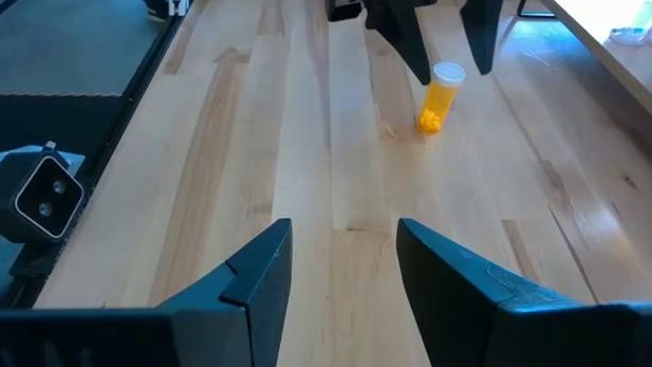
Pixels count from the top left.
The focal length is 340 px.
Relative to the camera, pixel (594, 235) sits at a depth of 0.261 m.
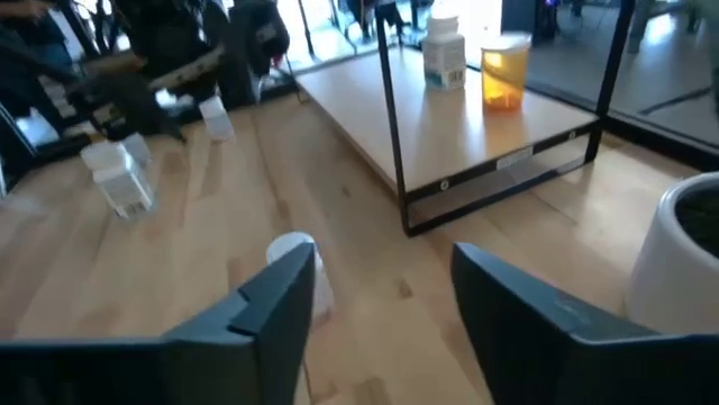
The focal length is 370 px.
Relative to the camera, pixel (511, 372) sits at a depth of 0.076 m.
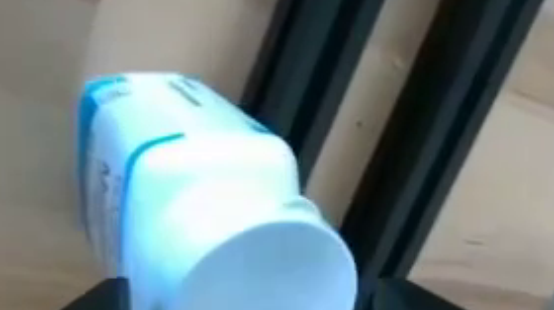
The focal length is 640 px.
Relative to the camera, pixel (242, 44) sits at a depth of 0.174 m.
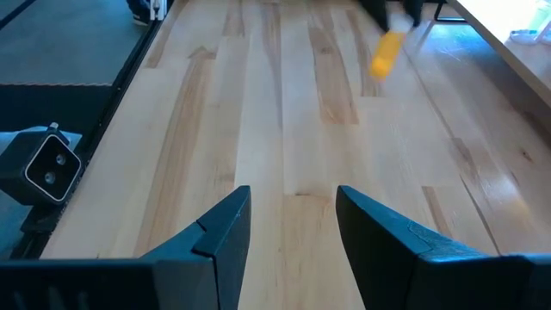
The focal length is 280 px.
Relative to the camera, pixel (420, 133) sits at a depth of 0.308 m.
